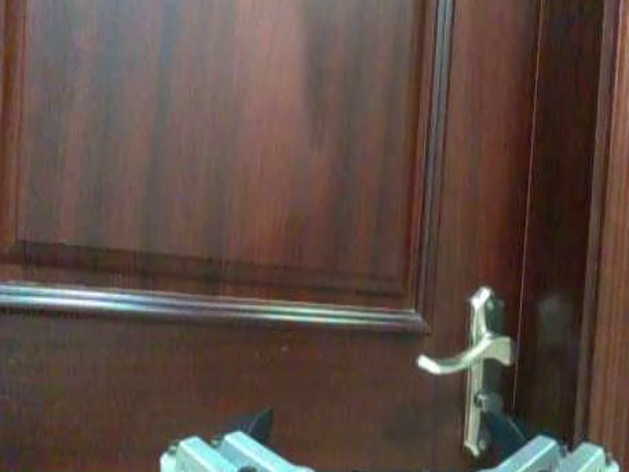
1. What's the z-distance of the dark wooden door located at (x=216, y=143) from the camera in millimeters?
roughly 448 mm
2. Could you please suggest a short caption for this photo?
Gripper facing a wooden door
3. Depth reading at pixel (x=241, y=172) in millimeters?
roughly 452 mm
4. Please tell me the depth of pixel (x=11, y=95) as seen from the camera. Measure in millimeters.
roughly 411 mm
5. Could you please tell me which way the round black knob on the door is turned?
The door doesn't have a round black knob; it has a curved, silvery metal lever handle.
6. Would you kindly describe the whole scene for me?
A reddish-brown wooden door with a raised panel fills most of the view, with a metal lever handle on its right side. Light grey and black parts, apparently belonging to a gripper, reach in from the bottom edge.
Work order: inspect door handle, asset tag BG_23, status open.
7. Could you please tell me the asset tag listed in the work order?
BG_23
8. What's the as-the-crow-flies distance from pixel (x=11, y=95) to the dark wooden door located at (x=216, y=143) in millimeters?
roughly 168 mm
